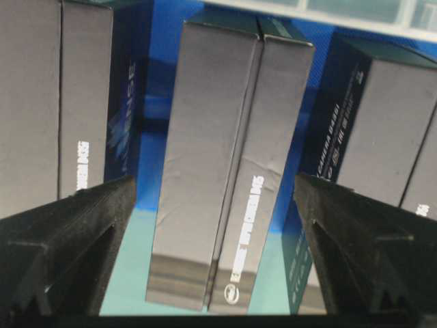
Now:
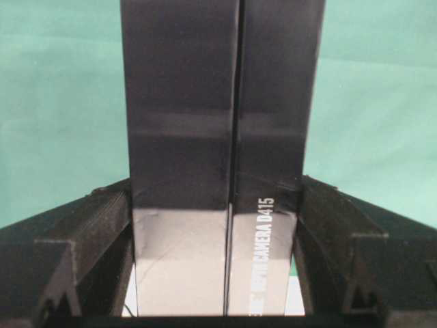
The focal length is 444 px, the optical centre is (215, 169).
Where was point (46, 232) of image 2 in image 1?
on the gripper
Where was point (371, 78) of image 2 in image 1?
out of view
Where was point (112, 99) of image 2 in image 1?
out of view
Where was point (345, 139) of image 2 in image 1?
out of view
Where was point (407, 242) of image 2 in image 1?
on the gripper
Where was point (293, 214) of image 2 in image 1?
moved
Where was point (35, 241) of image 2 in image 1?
on the gripper
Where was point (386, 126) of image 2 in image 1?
out of view
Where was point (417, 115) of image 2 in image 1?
out of view
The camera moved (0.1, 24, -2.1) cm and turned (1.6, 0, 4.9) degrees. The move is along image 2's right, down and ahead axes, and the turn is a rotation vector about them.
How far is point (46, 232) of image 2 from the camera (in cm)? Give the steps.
Match in image 1: it moves with the camera, so can't triangulate
Depth ≈ 9.8 cm
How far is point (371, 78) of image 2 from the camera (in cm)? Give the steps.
Match in image 1: out of view, so can't triangulate
Depth ≈ 40.9 cm
